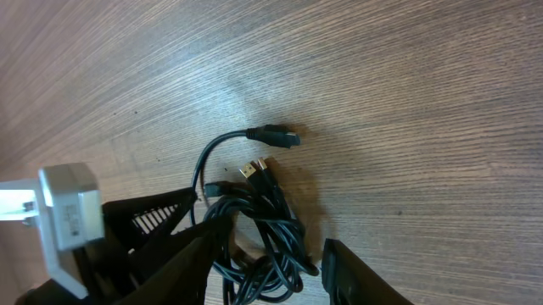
Measured from the camera, the spot at pixel <502, 37> is 16.1 centimetres away.
In camera coordinates, the spot at pixel <47, 16> has a depth of 38.4 centimetres.
The range from the camera to the spot at pixel <56, 205> is 14.8 centimetres.
In this image, the depth of the spot at pixel <265, 272> is roughly 26.1 centimetres.
From the camera's viewpoint, the closer of the spot at pixel <536, 102> and the spot at pixel <309, 210> is the spot at pixel <536, 102>.
The scene depth at the spot at pixel <450, 257> is 20.1 centimetres.
